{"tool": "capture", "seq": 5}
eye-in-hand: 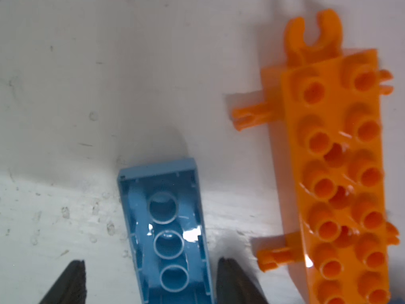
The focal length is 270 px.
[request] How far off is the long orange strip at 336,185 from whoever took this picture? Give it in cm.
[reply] about 10.7 cm
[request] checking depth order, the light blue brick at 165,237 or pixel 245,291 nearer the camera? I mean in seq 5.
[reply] pixel 245,291
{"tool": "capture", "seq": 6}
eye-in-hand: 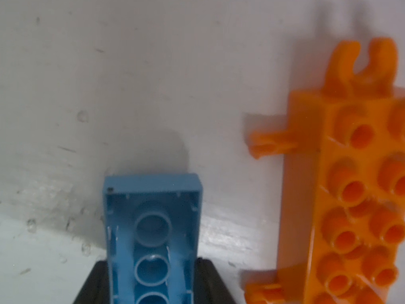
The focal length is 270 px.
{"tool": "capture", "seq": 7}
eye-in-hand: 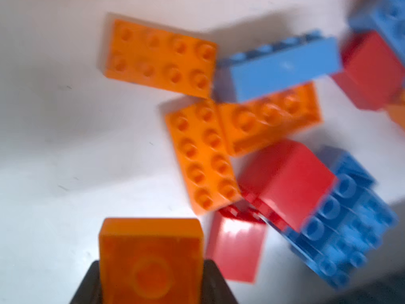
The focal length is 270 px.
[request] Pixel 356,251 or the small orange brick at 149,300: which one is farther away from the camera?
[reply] pixel 356,251
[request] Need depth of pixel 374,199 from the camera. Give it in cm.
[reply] about 20.3 cm
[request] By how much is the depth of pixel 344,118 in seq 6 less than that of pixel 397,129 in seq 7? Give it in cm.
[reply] 14.3 cm
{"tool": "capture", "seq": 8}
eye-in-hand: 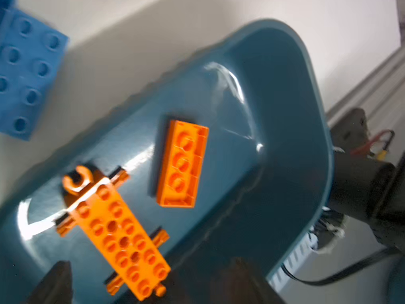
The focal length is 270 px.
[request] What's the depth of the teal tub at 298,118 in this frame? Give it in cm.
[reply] about 24.2 cm
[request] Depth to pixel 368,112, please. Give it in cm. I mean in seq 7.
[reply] about 21.7 cm
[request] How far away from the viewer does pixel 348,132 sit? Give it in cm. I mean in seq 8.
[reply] about 37.1 cm
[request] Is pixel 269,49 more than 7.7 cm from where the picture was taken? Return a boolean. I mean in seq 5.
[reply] true
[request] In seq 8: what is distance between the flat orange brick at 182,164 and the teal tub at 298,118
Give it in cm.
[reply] about 10.4 cm
